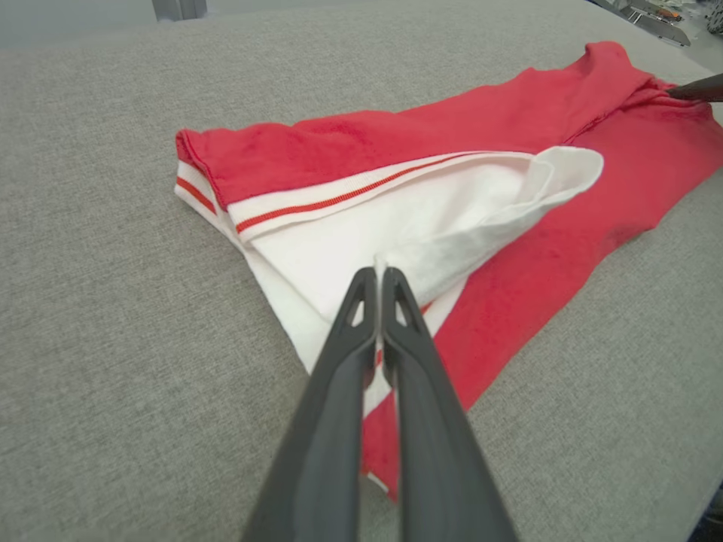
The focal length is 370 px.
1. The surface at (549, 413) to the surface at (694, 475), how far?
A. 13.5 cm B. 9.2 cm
B
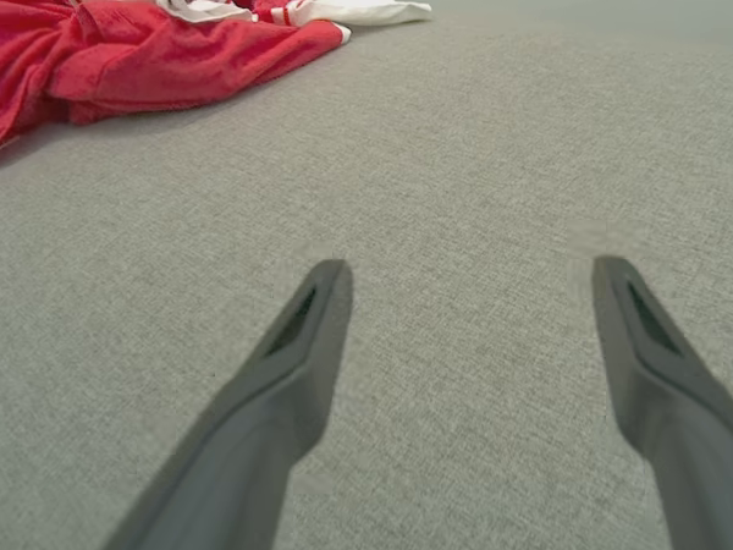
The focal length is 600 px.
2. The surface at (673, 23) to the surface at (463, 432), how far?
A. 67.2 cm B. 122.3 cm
A
